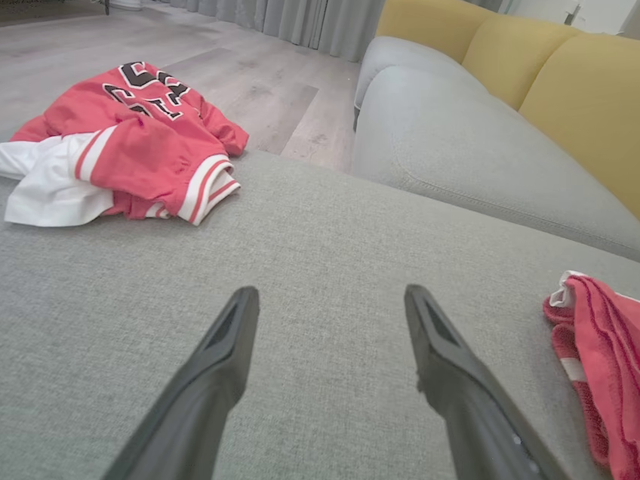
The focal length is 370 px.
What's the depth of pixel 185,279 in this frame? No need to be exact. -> 234 mm
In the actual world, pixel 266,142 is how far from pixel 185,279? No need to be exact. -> 1290 mm
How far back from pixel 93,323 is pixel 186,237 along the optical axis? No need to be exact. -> 70 mm
